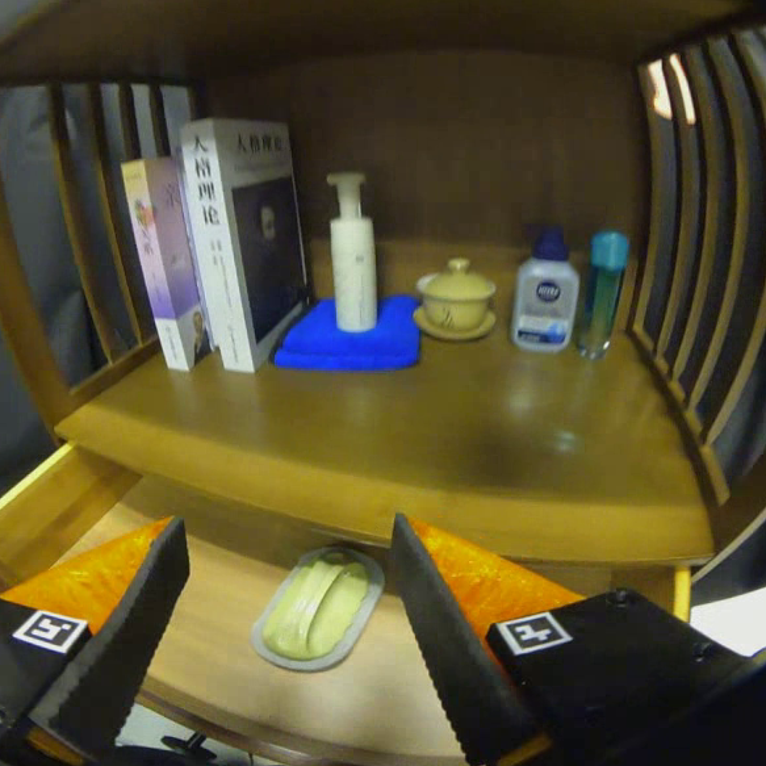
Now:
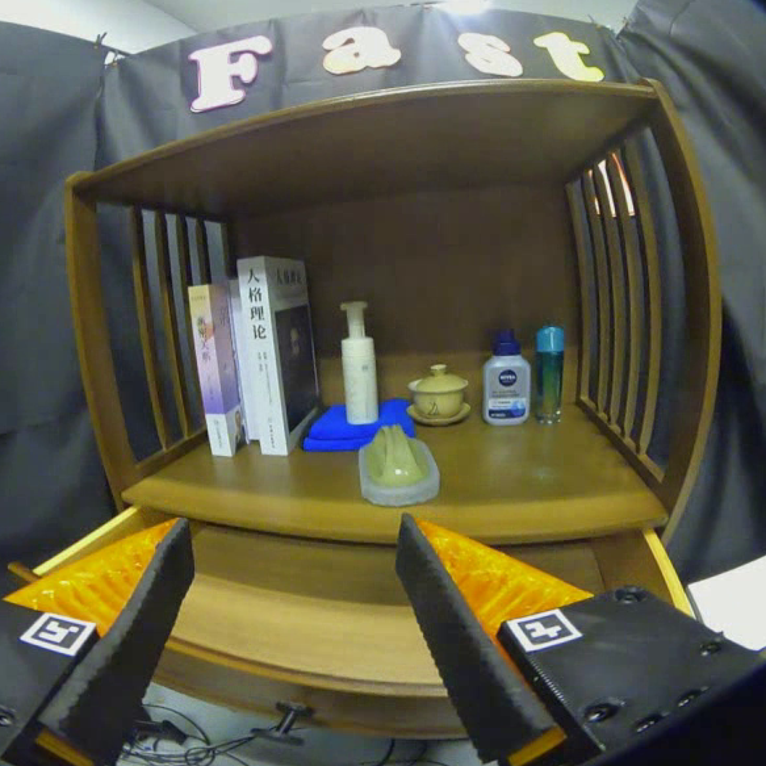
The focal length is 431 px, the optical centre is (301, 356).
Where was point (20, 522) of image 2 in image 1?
[12, 433]
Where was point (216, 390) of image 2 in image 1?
[163, 290]
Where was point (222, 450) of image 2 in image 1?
[178, 362]
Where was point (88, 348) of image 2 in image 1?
out of view
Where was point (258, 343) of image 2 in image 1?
[210, 230]
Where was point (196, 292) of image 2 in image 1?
[130, 170]
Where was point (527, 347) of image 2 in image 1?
[578, 253]
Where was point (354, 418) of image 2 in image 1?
[344, 323]
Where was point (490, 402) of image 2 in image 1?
[522, 320]
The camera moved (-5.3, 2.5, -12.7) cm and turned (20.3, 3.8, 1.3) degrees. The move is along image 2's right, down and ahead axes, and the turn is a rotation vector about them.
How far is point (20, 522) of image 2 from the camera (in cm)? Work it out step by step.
In image 1: (12, 433)
Lens distortion: too large to triangulate
Depth: about 72.6 cm
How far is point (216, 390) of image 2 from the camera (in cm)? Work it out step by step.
In image 1: (163, 290)
Lens distortion: too large to triangulate
Depth: about 49.5 cm
